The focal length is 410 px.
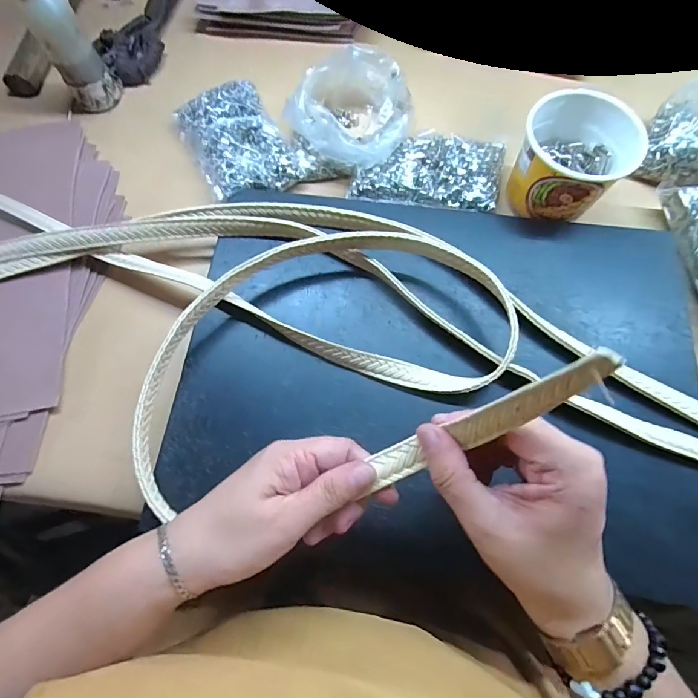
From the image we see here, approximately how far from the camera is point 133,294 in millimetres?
392

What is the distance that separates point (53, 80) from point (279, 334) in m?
0.403

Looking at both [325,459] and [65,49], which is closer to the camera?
[325,459]

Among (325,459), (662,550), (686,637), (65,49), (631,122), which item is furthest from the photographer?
(686,637)

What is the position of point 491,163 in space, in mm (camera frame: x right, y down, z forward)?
(137, -179, 400)

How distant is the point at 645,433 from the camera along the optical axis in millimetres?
307

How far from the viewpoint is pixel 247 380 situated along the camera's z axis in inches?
12.93

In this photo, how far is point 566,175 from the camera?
337 mm

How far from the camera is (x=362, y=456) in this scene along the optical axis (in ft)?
0.803

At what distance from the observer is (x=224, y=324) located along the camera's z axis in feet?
1.137

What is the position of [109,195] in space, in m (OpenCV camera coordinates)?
(-0.235, -0.151, 0.407)

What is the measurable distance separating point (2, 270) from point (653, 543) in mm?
561

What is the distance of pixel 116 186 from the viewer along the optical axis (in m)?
0.414

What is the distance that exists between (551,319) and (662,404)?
101mm

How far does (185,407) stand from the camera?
32.1 centimetres

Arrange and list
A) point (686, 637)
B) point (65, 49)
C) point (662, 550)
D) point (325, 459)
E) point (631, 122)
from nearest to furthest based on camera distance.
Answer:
point (325, 459) < point (662, 550) < point (631, 122) < point (65, 49) < point (686, 637)

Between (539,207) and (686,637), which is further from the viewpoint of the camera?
(686,637)

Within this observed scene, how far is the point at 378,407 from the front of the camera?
0.320 meters

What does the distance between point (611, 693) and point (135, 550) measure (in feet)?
0.833

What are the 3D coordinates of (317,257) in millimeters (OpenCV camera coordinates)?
(-28, -80, 367)

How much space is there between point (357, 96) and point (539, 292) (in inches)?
11.18

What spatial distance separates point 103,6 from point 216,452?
1.883ft

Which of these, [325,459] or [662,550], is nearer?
[325,459]
